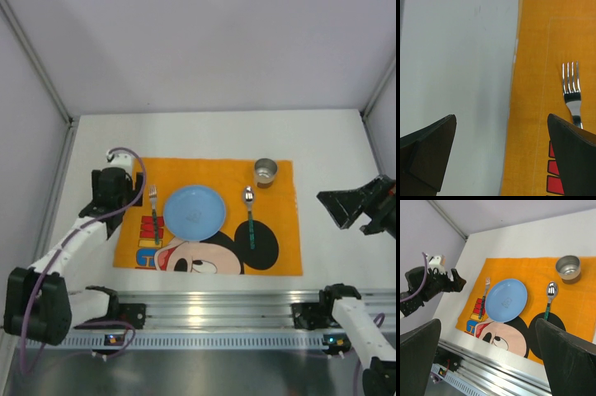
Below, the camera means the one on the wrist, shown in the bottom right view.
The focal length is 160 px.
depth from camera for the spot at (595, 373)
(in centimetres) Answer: I'd say 6.8 centimetres.
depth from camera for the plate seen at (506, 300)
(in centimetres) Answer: I'd say 69.7 centimetres.
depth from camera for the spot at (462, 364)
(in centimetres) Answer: I'd say 67.3 centimetres.
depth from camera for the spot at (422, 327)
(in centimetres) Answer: I'd say 11.2 centimetres.
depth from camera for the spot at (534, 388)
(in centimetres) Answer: I'd say 50.3 centimetres.
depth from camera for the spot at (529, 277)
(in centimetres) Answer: I'd say 69.1 centimetres.
